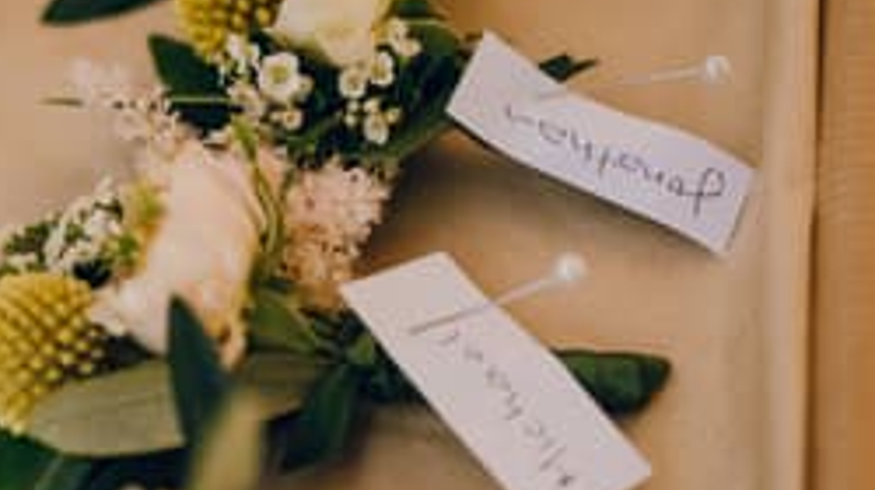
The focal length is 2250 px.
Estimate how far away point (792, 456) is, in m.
0.344
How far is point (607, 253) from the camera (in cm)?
39.6
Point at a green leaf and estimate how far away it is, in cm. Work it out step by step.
Pixel: (152, 404)
Opposite edges: (33, 428), (320, 372)
Size in pixels = √((320 − 33)² + (428 − 372)²) = 292 px
True size ≈ 4.5 cm
Depth = focal length × true size ÷ size in pixels = 2250 × 4.5 ÷ 292 = 34.7 cm
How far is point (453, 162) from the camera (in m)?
0.415
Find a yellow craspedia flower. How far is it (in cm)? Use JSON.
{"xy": [26, 344], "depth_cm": 35.2}
